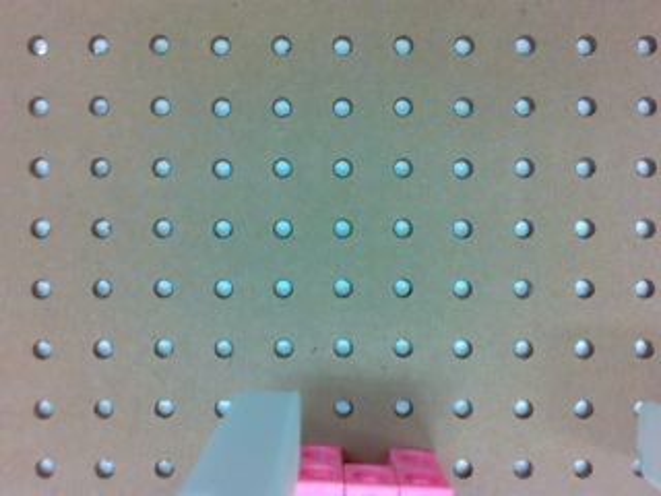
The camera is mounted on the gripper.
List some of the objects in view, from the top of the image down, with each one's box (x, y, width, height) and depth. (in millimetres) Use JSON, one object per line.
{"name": "pink plastic block", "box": [295, 446, 50, 50], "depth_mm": 244}
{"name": "pink plastic block", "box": [390, 448, 64, 48], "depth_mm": 245}

